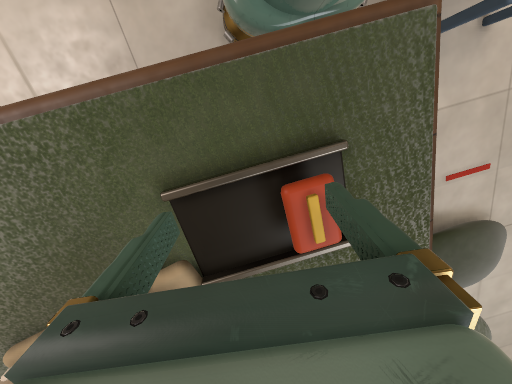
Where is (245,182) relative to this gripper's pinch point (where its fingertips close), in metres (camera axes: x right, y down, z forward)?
(-0.007, -0.024, 0.098)

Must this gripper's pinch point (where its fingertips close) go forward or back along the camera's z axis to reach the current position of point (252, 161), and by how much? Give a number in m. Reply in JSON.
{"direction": "forward", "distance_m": 0.093}

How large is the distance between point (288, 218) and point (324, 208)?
0.041 metres

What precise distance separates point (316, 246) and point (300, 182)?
8.2cm

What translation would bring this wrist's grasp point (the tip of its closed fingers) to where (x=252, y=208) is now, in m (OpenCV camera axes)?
(0.001, 0.008, 0.110)

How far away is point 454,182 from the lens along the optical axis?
3.675 ft

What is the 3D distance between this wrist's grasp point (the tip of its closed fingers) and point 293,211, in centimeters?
8.9

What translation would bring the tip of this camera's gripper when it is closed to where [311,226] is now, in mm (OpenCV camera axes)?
(68, 27, 84)

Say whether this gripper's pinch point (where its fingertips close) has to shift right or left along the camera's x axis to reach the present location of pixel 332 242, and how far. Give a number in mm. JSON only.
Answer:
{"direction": "right", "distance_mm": 96}

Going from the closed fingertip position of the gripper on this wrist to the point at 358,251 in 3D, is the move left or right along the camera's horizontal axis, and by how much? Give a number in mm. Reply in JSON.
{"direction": "right", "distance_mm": 56}

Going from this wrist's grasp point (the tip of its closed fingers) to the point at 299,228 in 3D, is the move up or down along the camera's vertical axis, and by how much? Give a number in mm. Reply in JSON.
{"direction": "down", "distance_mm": 29}

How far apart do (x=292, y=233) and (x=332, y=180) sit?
7.5 centimetres

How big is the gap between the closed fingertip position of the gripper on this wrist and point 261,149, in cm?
11.0

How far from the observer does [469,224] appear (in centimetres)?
110.0

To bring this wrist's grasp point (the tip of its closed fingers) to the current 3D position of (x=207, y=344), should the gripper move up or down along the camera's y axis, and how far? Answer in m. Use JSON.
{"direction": "down", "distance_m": 0.023}

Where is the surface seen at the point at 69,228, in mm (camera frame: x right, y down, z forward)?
(-222, 43, 246)

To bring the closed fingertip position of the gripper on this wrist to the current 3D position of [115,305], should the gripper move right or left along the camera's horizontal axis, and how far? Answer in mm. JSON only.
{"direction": "left", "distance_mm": 38}

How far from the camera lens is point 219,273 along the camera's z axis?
0.925ft

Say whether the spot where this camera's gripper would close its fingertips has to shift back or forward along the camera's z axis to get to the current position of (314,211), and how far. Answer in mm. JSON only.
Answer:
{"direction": "forward", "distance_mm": 71}

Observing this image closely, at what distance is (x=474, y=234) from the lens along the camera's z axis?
1.073 metres
